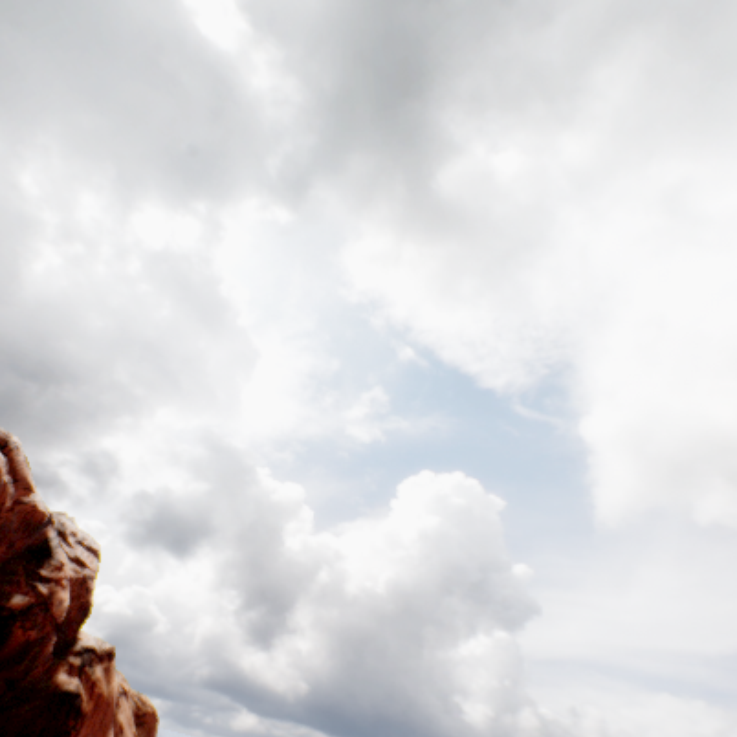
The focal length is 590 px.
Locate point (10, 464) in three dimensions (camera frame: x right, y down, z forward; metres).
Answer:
(-7.83, 2.13, 11.68)

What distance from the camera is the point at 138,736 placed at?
18821mm

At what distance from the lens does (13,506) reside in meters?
12.0

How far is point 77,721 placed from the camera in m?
12.8

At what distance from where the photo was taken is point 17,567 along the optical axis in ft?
41.6

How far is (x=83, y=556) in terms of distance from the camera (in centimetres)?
1630

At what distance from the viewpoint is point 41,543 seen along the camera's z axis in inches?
547

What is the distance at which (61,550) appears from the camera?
14.8 meters

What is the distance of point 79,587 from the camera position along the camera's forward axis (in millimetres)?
15128

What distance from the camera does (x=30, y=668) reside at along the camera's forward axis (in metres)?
12.2
